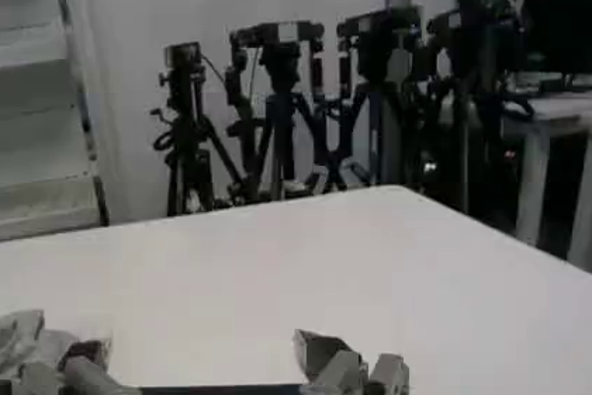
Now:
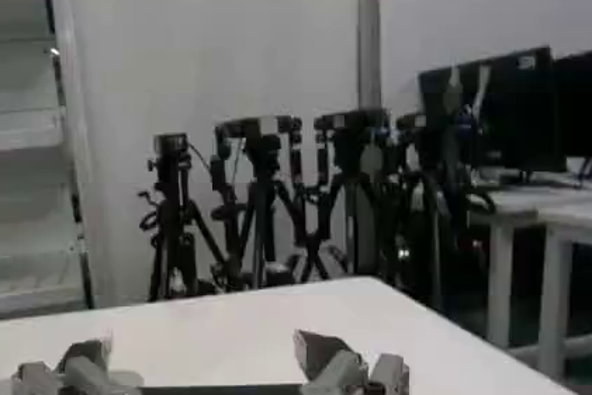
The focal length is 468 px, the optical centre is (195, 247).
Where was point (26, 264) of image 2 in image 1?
[40, 189]
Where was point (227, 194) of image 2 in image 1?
[243, 109]
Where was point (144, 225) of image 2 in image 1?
[157, 146]
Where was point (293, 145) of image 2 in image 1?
[314, 54]
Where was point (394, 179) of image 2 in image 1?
[423, 88]
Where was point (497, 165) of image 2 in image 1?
[537, 69]
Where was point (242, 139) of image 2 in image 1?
[259, 49]
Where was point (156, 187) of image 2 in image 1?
[169, 104]
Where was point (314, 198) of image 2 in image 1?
[335, 113]
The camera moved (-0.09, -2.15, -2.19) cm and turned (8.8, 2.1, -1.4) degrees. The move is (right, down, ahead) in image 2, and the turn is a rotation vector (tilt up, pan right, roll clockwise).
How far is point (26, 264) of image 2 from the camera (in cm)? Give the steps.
Same point in image 1: (40, 189)
Lens distortion: small
Corrected for the turn = (40, 189) rotated by (-8.8, -2.1, 1.4) degrees = (23, 257)
Shift in y = 257 - 264 = -7 px, too small to triangulate
Depth ≈ 133.6 cm
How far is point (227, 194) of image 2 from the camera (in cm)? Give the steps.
Same point in image 1: (243, 109)
Lens distortion: small
Corrected for the turn = (243, 109) rotated by (-8.8, -2.1, 1.4) degrees = (227, 186)
Shift in y = 186 - 194 = -8 px, too small to triangulate
Depth ≈ 124.8 cm
